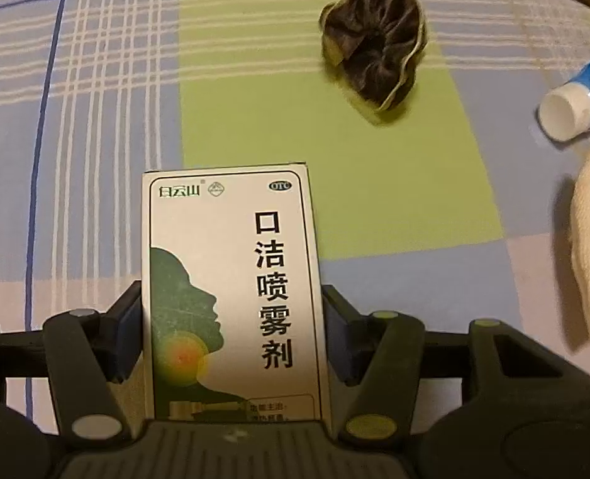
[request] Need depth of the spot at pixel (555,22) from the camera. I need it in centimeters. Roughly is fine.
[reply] 26 cm
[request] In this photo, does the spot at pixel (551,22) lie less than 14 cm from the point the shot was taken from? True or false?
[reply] false
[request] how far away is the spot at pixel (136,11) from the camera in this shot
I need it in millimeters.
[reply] 229 mm
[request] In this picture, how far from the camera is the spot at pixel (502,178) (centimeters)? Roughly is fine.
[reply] 22 cm
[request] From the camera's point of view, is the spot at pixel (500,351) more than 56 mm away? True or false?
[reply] true
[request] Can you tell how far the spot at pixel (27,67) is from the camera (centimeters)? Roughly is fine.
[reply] 21 cm
